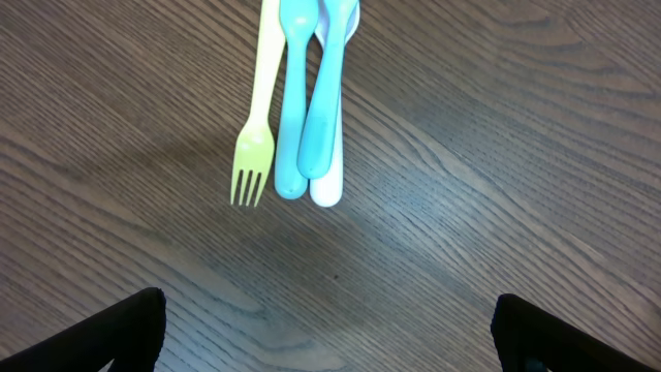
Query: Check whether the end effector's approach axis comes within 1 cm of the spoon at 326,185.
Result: no
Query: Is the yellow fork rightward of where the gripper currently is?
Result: no
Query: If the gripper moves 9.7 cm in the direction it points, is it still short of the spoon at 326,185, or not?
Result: yes
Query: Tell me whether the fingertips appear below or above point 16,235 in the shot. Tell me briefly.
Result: In the shot, the fingertips are below point 16,235.
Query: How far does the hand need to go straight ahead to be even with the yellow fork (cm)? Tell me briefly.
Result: Roughly 14.1 cm ahead of the tips.
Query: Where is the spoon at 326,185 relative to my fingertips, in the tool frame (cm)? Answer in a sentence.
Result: It's 0.3 cm to the left, 2.4 cm down and 12.9 cm forward.
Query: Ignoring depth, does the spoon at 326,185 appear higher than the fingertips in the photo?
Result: Yes.
